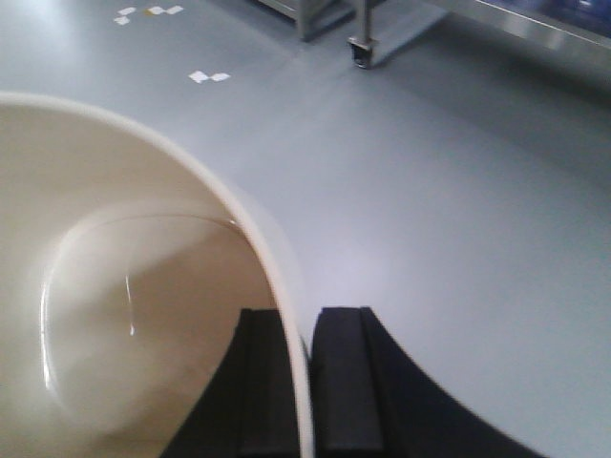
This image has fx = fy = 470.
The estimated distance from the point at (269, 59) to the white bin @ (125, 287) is 1.70 m.
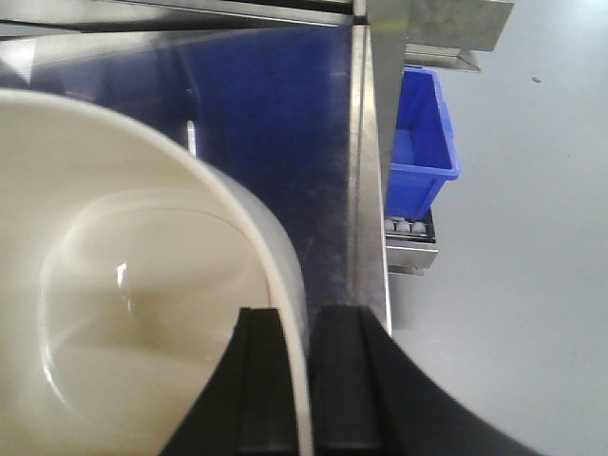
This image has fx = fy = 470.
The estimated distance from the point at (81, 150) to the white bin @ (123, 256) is 0.05 m.
